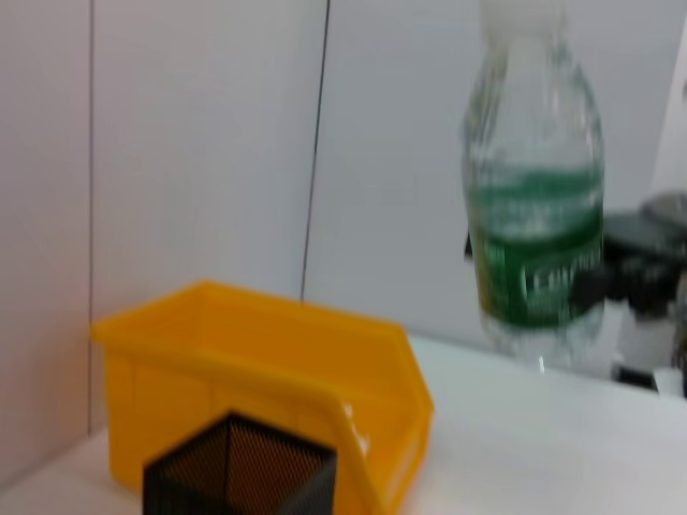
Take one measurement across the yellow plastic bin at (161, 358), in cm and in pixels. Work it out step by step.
Real size ≈ 23.6 cm
Opposite edges: (106, 378), (431, 417)
Apparent size = √((431 − 106)² + (417 − 378)²) = 327 px
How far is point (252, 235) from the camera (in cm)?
72.5
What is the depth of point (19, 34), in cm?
39.6
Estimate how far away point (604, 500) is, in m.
0.523
